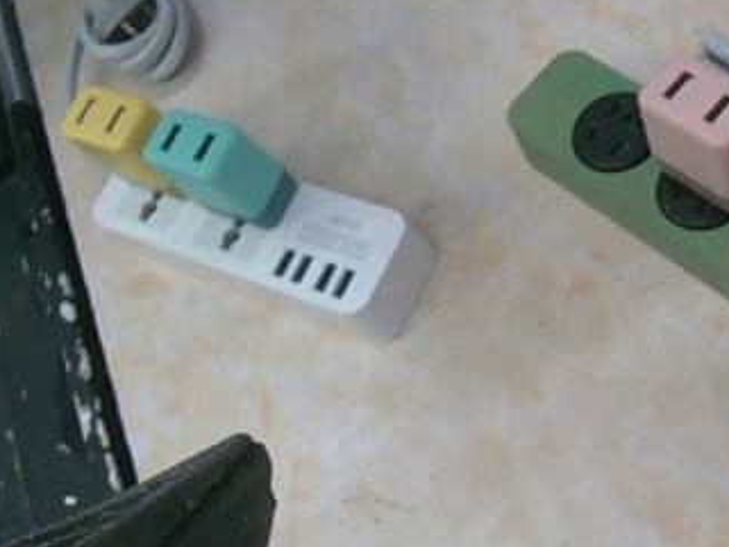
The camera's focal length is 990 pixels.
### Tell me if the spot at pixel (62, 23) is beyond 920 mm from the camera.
No

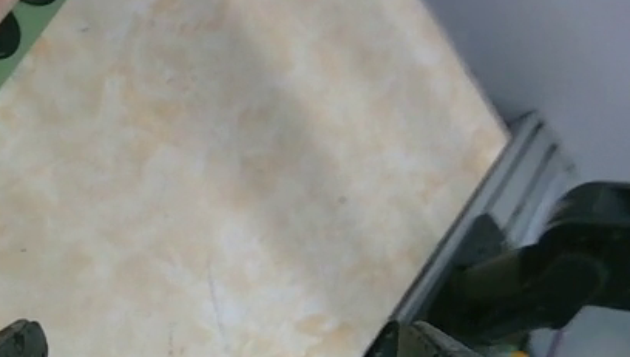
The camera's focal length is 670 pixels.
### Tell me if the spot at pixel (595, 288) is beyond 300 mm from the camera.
Yes

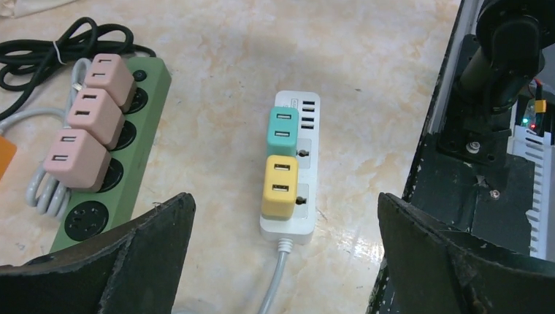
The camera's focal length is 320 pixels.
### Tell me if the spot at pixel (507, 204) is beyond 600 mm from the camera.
No

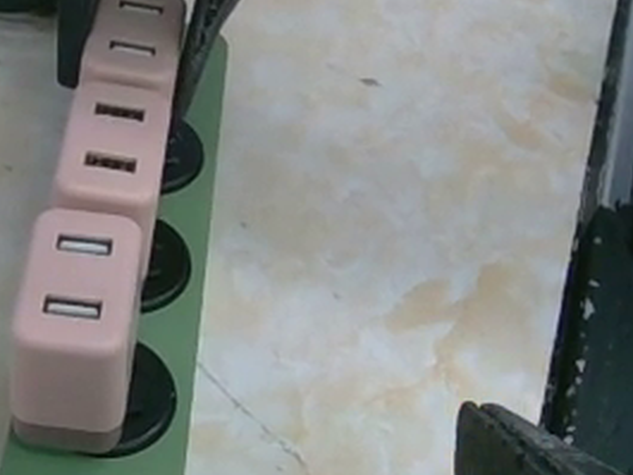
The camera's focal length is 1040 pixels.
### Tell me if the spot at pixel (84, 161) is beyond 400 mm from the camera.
No

